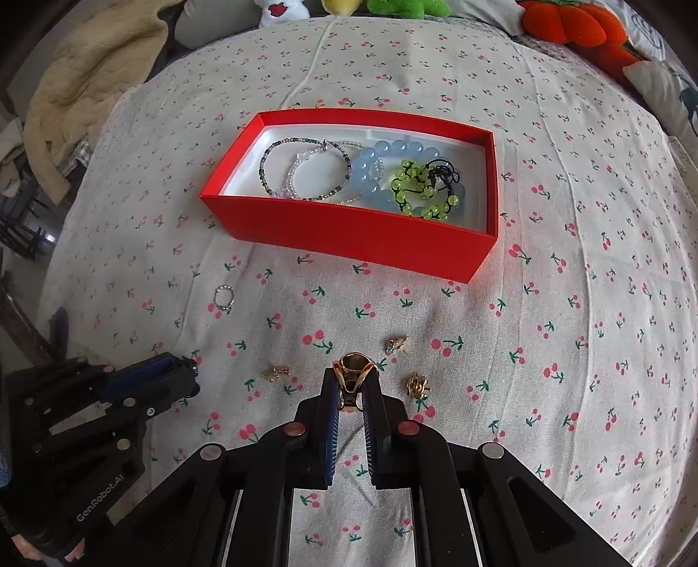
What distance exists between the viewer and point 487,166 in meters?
0.146

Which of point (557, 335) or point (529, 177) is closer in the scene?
point (557, 335)

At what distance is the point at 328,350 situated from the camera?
0.161 m

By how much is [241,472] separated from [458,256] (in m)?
0.139

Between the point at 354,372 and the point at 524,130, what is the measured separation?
293 mm

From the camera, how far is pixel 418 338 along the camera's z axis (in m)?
0.157

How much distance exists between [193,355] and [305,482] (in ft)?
0.476

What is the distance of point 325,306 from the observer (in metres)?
0.170

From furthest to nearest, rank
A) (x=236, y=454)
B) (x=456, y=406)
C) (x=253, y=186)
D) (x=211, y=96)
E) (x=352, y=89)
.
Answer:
(x=211, y=96)
(x=352, y=89)
(x=253, y=186)
(x=456, y=406)
(x=236, y=454)

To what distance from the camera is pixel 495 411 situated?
0.132 m

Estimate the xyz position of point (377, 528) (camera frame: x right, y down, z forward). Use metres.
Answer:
(0.016, 0.138, 0.109)

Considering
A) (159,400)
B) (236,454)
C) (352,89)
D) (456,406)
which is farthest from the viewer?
(352,89)

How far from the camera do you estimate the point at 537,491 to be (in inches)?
1.64

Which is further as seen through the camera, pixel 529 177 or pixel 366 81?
pixel 366 81

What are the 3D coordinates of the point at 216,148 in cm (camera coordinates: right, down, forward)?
(-14.1, -14.8, 24.4)

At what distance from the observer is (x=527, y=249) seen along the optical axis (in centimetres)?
16.7

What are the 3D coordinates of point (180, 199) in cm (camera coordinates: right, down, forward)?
(-16.2, -8.5, 22.1)

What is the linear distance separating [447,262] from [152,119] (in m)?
0.525

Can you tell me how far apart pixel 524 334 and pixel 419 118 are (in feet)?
0.512

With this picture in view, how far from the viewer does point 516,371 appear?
0.448 ft

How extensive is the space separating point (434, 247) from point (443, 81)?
24.8 cm

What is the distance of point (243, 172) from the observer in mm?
178

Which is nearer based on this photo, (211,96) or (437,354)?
(437,354)
